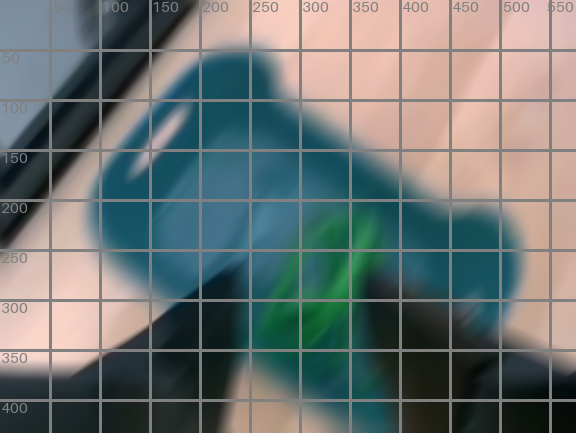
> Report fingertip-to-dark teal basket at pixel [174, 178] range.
10.7 cm
